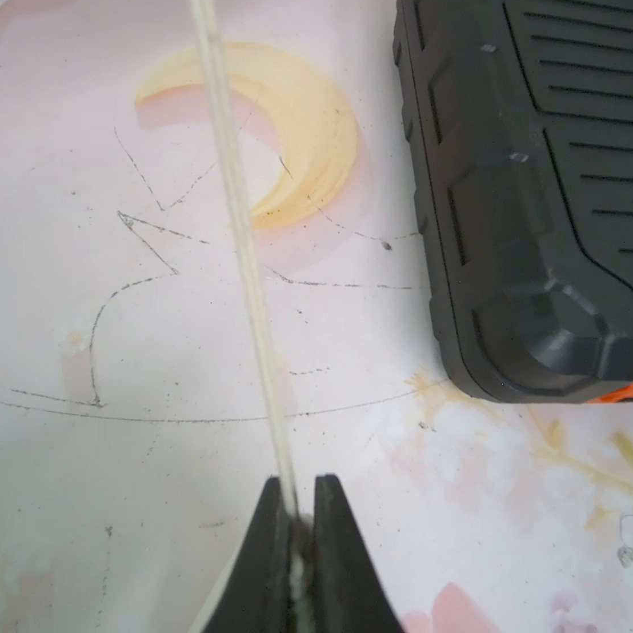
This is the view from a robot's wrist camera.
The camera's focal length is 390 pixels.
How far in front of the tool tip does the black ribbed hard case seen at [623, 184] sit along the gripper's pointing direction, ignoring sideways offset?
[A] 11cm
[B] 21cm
[A]
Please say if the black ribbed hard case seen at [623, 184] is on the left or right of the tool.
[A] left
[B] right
[B]
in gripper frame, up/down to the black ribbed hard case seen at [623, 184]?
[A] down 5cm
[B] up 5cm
[B]
